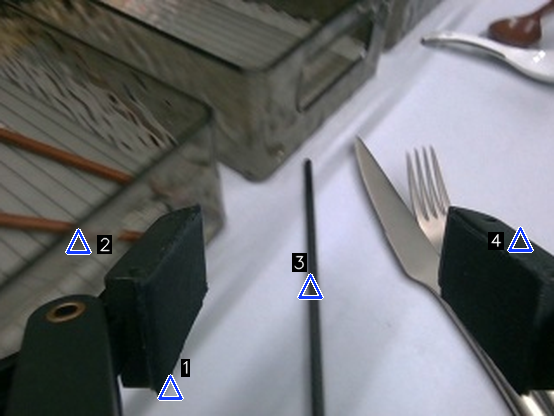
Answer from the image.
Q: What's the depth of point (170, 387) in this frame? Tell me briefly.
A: Relative to the camera, point (170, 387) sits at a depth of 162 mm.
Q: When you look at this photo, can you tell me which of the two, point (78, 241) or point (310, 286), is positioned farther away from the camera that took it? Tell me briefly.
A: Seen from the camera, of point (78, 241) and point (310, 286) the further one is point (310, 286).
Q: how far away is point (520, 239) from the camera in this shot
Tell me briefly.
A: The estimated depth of point (520, 239) from the camera is 78 mm.
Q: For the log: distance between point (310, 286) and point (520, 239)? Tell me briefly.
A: A straight line from point (310, 286) to point (520, 239) would be 120 mm long.
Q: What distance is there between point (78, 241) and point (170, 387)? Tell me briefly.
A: Between point (78, 241) and point (170, 387), the distance is 81 mm.
